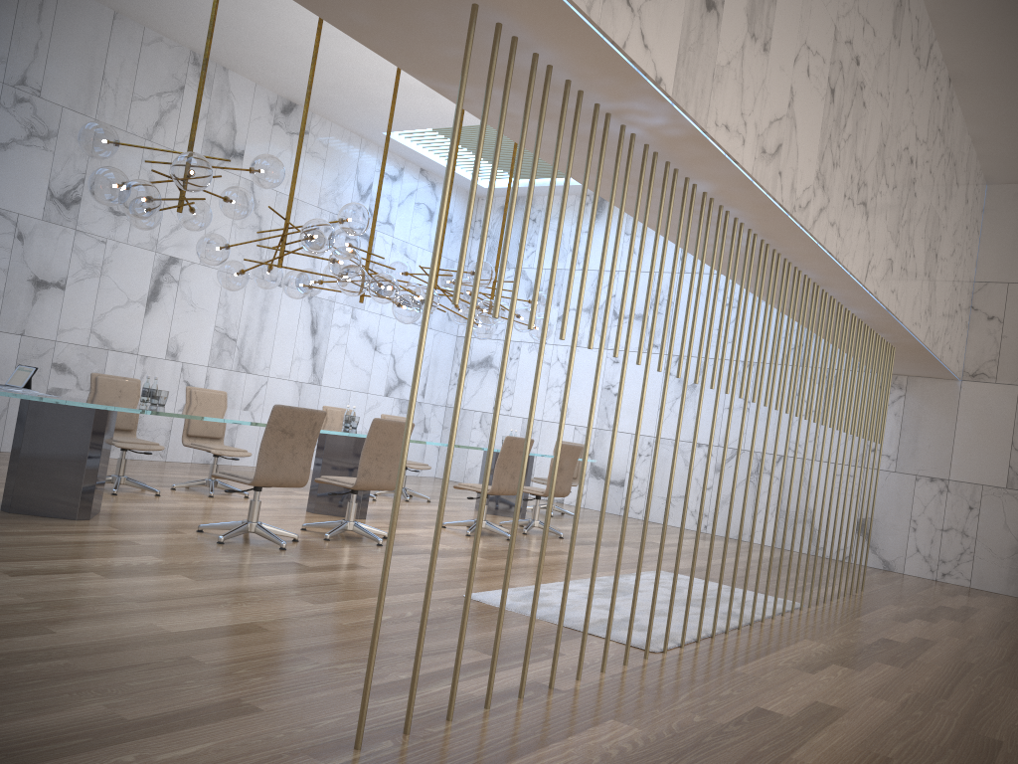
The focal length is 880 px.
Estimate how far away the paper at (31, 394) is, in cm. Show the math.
Opposite edges: (7, 392), (55, 395)
Real size ≈ 29.9 cm
Apparent size = √((55 − 7)² + (395 − 392)²) = 48 px
Distance from the camera = focal length × real size ÷ apparent size = 880 × 29.9 ÷ 48 = 548.2 cm
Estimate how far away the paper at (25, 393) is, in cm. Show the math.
Opposite edges: (0, 391), (58, 395)
Real size ≈ 36.5 cm
Apparent size = √((58 − 0)² + (395 − 391)²) = 58 px
Distance from the camera = focal length × real size ÷ apparent size = 880 × 36.5 ÷ 58 = 553.8 cm
